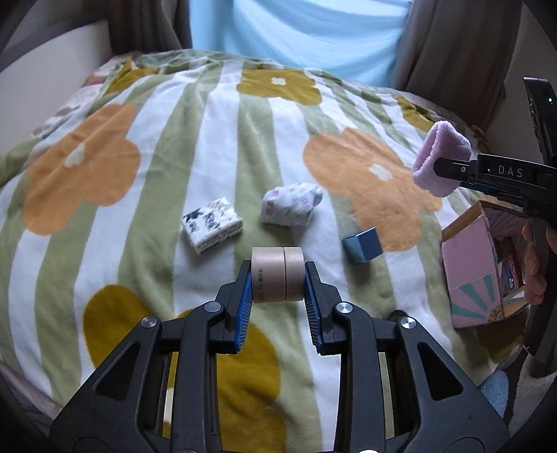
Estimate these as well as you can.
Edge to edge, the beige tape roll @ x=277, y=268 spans 0.028m.
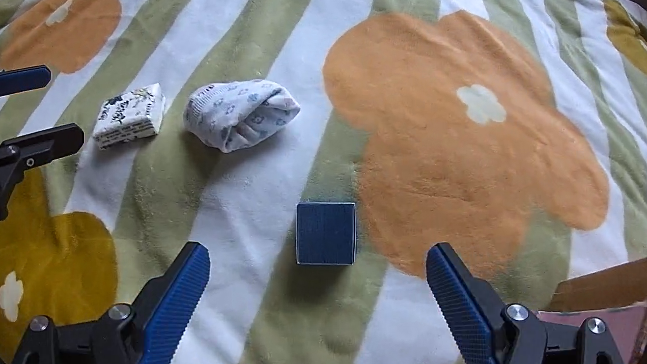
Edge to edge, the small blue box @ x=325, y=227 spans 0.035m.
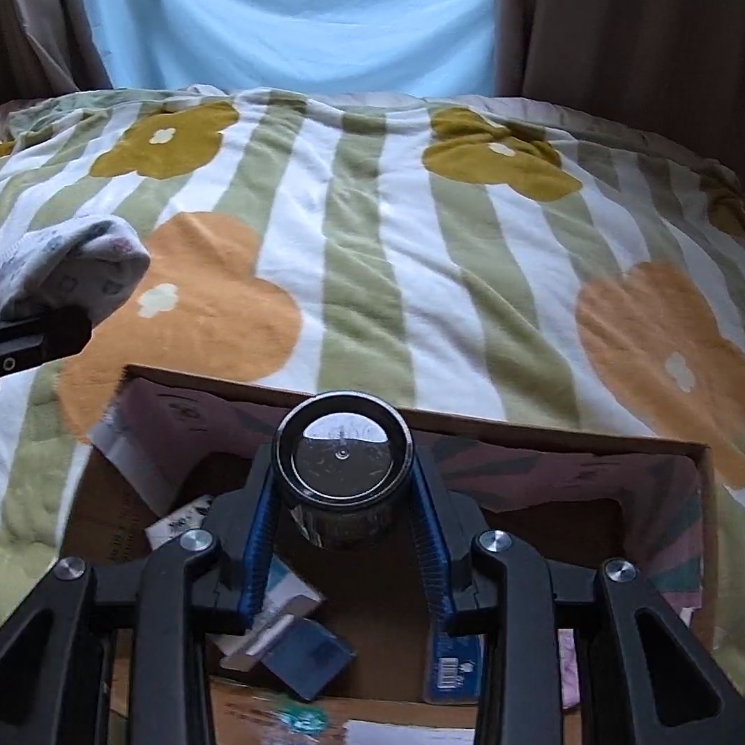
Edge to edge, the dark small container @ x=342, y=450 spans 0.032m.
